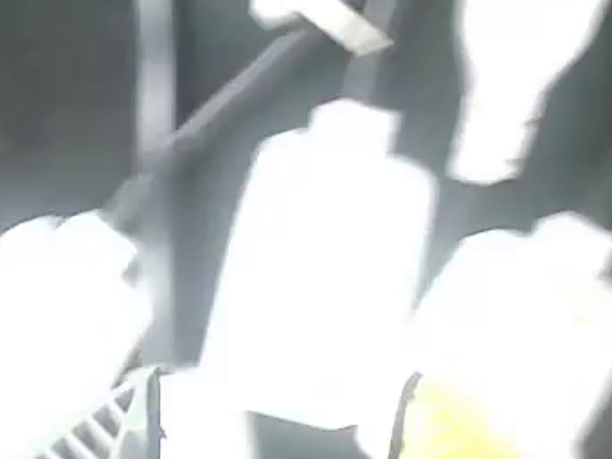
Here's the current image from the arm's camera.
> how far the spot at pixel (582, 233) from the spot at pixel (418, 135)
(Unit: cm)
Around 3.3 cm, point to point.
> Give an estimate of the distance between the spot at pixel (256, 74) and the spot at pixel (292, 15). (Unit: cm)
It's about 1.2 cm.
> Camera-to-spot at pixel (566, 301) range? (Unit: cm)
About 14.3 cm.
